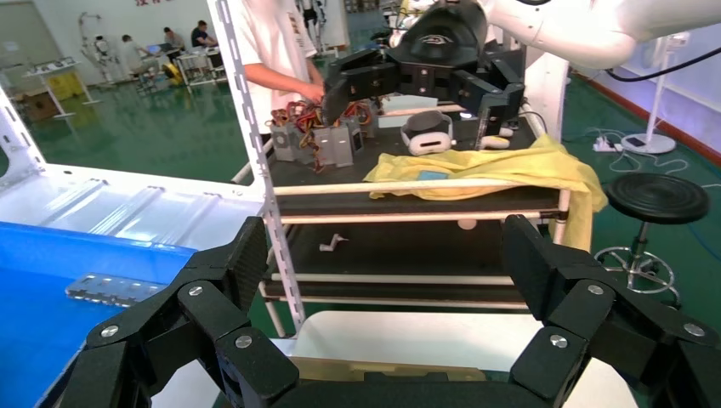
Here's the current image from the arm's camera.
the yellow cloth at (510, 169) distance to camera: 109cm
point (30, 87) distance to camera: 489cm
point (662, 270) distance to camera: 175cm
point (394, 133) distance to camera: 169cm
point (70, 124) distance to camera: 454cm
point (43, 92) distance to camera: 499cm
